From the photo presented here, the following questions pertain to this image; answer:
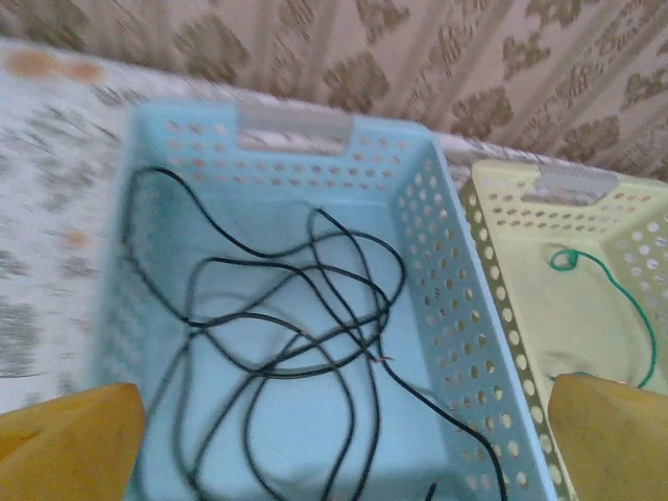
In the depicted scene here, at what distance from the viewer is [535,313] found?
0.34 m

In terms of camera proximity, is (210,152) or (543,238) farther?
(543,238)

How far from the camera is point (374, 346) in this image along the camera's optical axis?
0.29 m

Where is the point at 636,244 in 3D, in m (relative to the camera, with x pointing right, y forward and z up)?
(0.276, 0.372, 0.006)

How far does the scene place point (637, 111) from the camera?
43.1cm

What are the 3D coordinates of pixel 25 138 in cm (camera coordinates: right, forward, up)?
(-23.9, 30.8, 8.6)

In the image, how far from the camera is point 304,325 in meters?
0.29

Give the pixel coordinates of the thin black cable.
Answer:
(287,370)

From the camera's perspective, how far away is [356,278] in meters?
0.31

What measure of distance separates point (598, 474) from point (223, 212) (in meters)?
0.29

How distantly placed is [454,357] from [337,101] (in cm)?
28.8

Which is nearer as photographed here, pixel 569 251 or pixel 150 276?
pixel 150 276

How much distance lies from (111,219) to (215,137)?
0.321 ft

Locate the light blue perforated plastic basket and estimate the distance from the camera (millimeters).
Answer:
(282, 125), 276 millimeters

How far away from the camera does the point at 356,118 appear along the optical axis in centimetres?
28.6

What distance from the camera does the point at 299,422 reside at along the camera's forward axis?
25.5 cm

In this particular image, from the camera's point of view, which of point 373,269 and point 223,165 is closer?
point 223,165

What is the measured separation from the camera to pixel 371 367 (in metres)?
0.28

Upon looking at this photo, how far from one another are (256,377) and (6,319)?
15.5 centimetres
